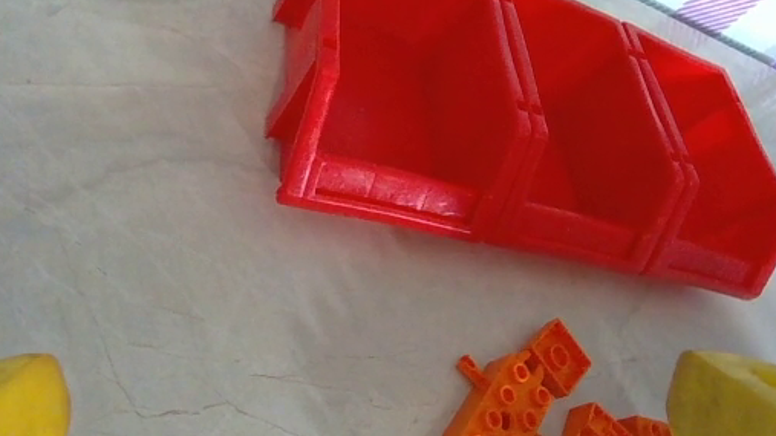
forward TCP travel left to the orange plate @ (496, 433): 13 cm
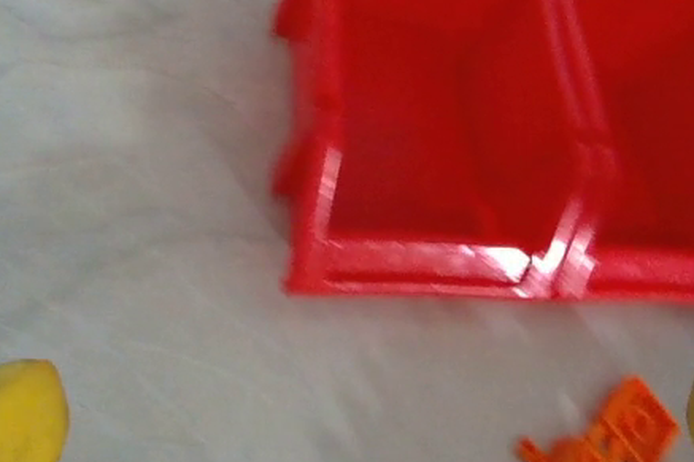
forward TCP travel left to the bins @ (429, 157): 22 cm
